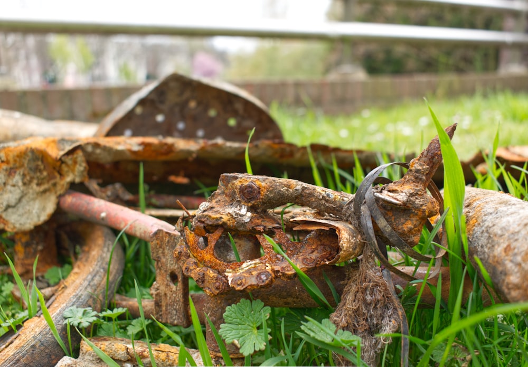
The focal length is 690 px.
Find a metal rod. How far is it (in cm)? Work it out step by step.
Pixel: (113, 215)
Edge pixels: (58, 199), (178, 235)
Size in the image = sqrt((178 - 58)**2 + (235 - 199)**2) = 125 px
Real size ~ 12.3 cm
Depth = focal length * real size / size in the image = 690 * 12.3 / 125 = 67.9 cm
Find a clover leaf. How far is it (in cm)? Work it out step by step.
Pixel: (329, 332)
Edge pixels: (302, 324), (358, 342)
Size in the image = sqrt((358 - 302)**2 + (342 - 324)**2) = 59 px
Real size ~ 4.4 cm
Depth = focal length * real size / size in the image = 690 * 4.4 / 59 = 51.5 cm
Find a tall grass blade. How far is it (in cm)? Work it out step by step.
Pixel: (454, 207)
Edge pixels: (426, 101), (454, 307)
Size in the image = sqrt((454 - 426)**2 + (307 - 101)**2) = 208 px
Real size ~ 16.7 cm
Depth = focal length * real size / size in the image = 690 * 16.7 / 208 = 55.4 cm
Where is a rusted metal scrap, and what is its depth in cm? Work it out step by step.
Pixel: (315, 249)
Edge pixels: (176, 253), (427, 194)
Size in the image = sqrt((427 - 176)**2 + (253 - 194)**2) = 258 px
Real size ~ 20.1 cm
Depth = focal length * real size / size in the image = 690 * 20.1 / 258 = 53.8 cm
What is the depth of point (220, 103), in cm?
99.2
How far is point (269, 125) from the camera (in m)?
0.995
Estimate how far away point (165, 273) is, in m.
0.614
